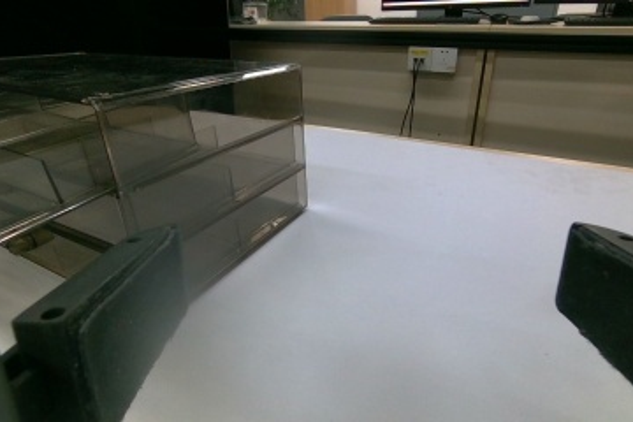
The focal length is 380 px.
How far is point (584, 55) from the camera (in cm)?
90.2
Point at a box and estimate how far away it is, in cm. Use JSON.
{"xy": [125, 167], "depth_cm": 17.1}
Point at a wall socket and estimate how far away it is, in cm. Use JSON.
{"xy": [431, 58], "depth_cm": 104.8}
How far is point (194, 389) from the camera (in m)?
0.150
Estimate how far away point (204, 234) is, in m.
0.215
